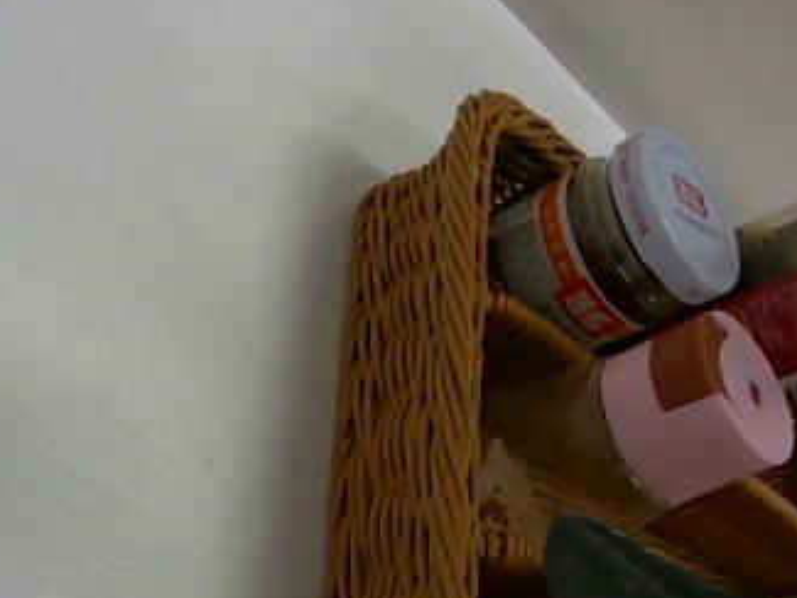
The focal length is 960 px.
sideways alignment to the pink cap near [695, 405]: 11.1 centimeters right.
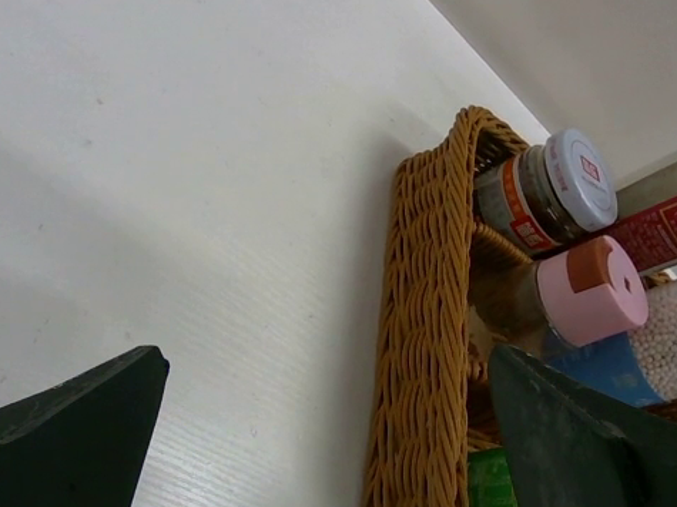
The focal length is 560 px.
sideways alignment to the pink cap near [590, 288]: 11.9 centimeters right.
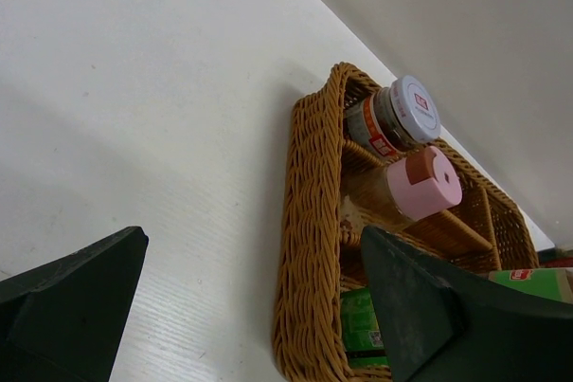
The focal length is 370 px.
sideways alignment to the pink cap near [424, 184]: 11.6 centimeters right.
